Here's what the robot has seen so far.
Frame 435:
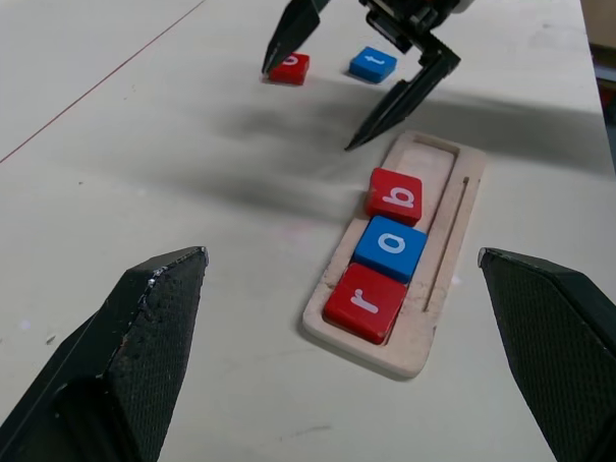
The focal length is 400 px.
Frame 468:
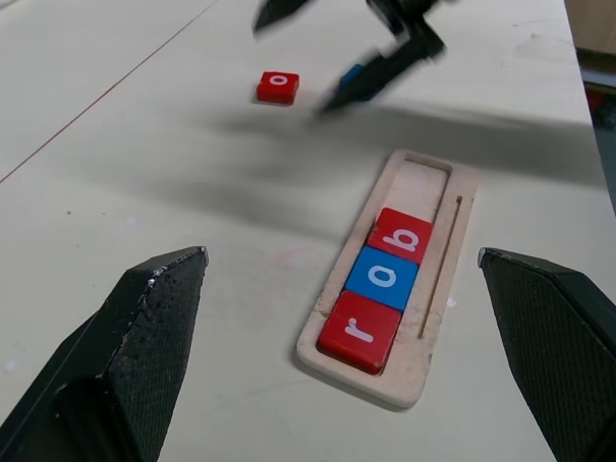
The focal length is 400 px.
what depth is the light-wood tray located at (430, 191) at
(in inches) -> Maybe 10.5 inches.
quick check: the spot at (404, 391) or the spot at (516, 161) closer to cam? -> Closer: the spot at (404, 391)
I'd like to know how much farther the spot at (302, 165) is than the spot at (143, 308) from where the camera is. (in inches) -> 8.5 inches.
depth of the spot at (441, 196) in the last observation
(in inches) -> Somewhere near 10.4 inches.
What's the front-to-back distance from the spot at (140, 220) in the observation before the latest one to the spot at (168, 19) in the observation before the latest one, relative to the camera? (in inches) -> It's 6.8 inches farther away.
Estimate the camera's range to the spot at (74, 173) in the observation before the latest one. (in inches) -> It's roughly 10.3 inches from the lens.
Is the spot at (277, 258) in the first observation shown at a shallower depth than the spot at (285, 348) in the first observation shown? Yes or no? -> No.
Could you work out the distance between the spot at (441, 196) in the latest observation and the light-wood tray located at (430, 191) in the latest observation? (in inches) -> They're about 0.3 inches apart.
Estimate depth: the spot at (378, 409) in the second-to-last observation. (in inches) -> Close to 6.8 inches.
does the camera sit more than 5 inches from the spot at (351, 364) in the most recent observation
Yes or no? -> Yes.
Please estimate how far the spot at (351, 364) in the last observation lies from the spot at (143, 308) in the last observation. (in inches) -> That's roughly 5.4 inches.
